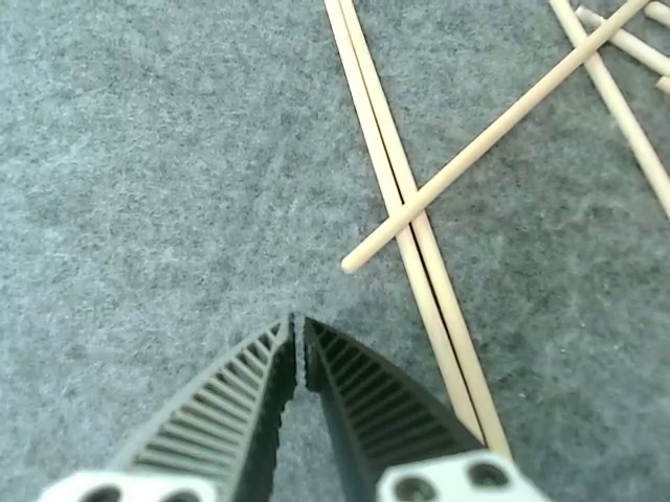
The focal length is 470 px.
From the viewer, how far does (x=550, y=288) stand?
0.156 meters

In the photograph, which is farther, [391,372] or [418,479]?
[391,372]

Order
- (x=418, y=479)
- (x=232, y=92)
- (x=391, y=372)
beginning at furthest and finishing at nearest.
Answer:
(x=232, y=92), (x=391, y=372), (x=418, y=479)

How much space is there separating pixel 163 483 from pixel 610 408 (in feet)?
0.445

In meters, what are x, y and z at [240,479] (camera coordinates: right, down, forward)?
(-0.015, 0.036, 0.074)

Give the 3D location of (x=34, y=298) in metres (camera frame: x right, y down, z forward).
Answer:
(-0.097, 0.015, 0.154)

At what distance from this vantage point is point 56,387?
0.147m

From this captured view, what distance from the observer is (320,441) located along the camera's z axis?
0.464 feet

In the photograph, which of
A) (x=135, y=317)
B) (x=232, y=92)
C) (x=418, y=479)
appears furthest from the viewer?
(x=232, y=92)

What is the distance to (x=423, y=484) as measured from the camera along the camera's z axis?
7.0cm

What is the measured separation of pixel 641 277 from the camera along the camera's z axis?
0.157 meters

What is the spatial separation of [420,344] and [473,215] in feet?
0.158

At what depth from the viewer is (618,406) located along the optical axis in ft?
0.481

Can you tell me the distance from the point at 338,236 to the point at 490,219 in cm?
5.3

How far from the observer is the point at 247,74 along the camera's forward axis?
0.175 m

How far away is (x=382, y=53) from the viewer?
17.9cm

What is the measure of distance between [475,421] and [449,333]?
0.089 ft

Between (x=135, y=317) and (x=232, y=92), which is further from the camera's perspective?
(x=232, y=92)

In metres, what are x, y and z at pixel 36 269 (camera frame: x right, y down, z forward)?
(-0.098, 0.006, 0.156)

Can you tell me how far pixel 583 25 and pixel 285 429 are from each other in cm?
18.4

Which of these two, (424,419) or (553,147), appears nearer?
(424,419)

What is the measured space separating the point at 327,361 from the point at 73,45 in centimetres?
15.7

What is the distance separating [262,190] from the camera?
0.537ft
